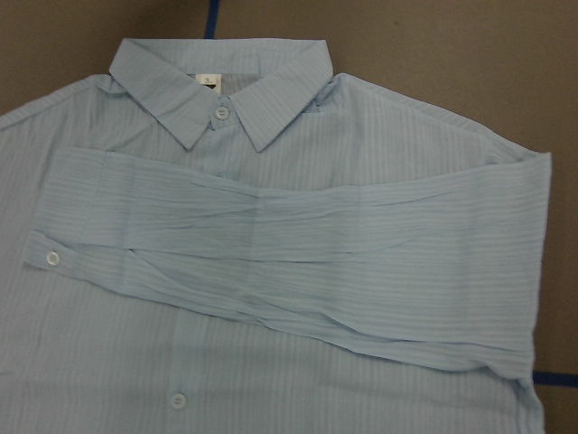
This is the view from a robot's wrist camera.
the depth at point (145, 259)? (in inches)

14.2

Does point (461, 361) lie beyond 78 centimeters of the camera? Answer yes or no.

no

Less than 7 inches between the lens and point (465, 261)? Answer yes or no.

no

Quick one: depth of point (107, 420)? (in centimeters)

32.9

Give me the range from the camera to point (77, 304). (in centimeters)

35.2

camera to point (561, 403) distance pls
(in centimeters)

32.1

